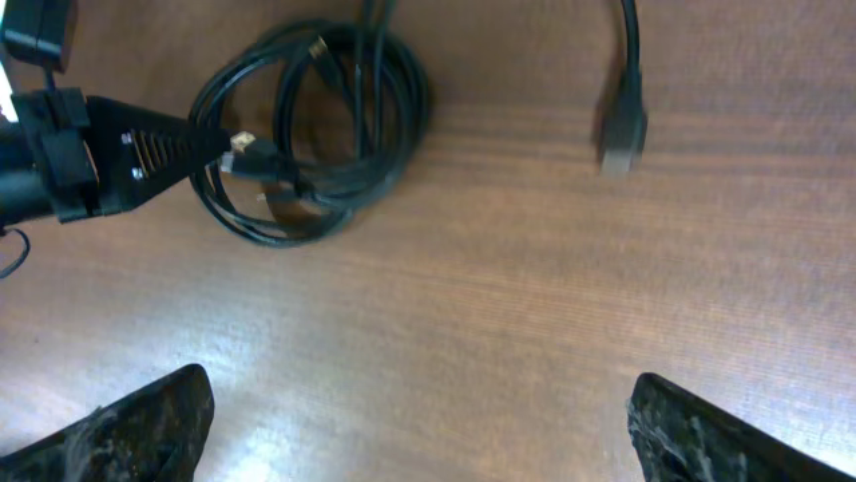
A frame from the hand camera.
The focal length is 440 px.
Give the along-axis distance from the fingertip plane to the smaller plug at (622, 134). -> 155 mm.
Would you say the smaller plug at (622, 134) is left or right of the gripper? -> Right.
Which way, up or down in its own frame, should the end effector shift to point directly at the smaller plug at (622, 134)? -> Up.
